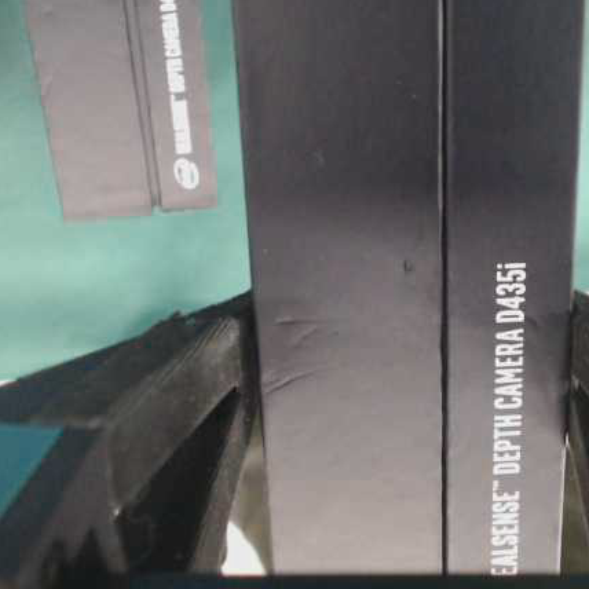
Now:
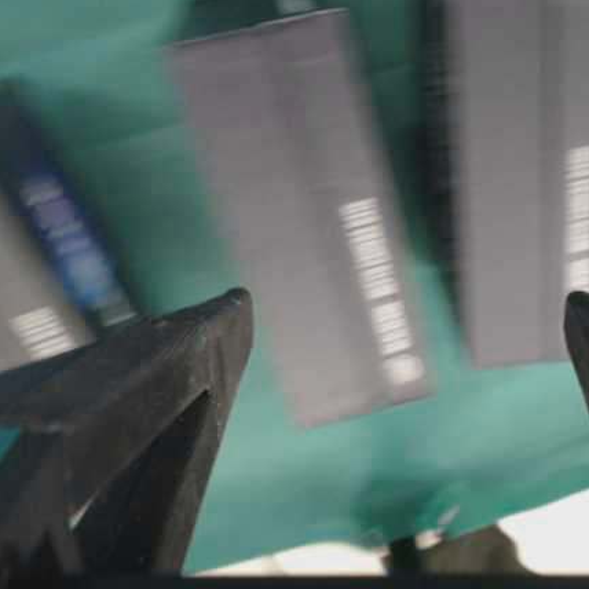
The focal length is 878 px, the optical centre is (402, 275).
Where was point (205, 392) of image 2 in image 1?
on the gripper
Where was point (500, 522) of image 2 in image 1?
hidden
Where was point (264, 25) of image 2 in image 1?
out of view
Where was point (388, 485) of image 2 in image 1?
[157, 319]
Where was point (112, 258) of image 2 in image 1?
out of view
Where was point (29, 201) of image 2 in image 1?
out of view
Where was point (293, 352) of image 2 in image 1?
[69, 136]
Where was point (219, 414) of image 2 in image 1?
on the gripper
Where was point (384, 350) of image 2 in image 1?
[165, 150]
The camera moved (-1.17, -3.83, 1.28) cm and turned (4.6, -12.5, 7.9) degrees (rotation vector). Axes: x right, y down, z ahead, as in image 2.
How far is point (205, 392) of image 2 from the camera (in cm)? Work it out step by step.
Match in image 1: it moves with the camera, so can't triangulate
Estimated depth ≈ 14.3 cm
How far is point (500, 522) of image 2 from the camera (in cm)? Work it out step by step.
Match in image 1: hidden, so can't triangulate
Estimated depth ≈ 46.1 cm
